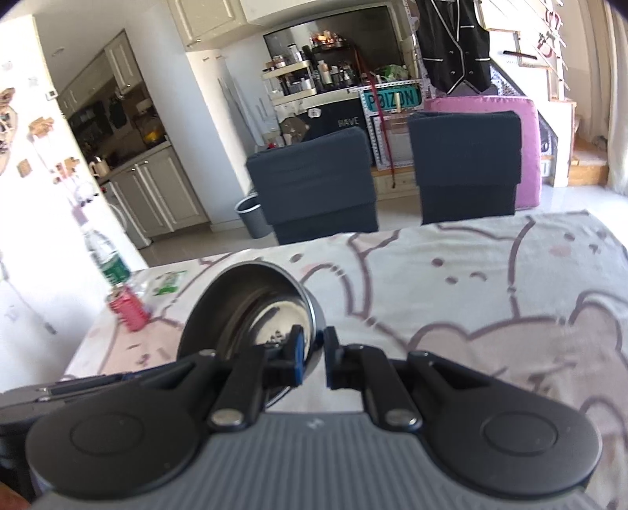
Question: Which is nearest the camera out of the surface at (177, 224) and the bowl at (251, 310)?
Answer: The bowl at (251, 310).

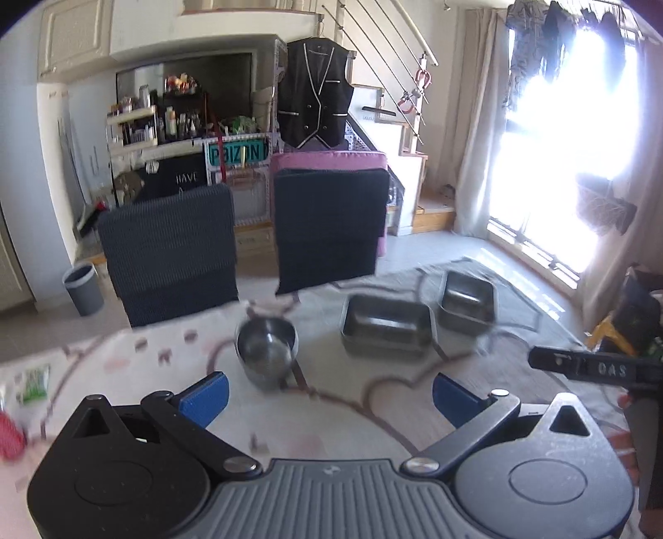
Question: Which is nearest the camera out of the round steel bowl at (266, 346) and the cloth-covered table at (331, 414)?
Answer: The cloth-covered table.

